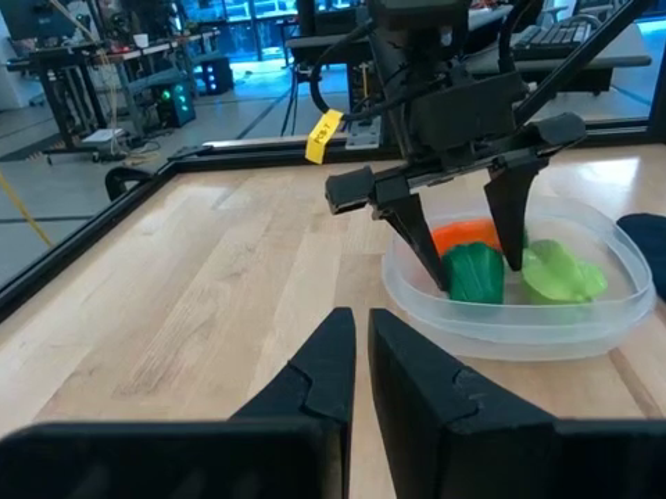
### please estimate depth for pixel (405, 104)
I'd estimate 30.3 centimetres.

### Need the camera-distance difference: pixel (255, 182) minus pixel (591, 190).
My estimate is 14.2 centimetres.

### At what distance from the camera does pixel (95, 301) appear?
Roughly 41.6 centimetres.

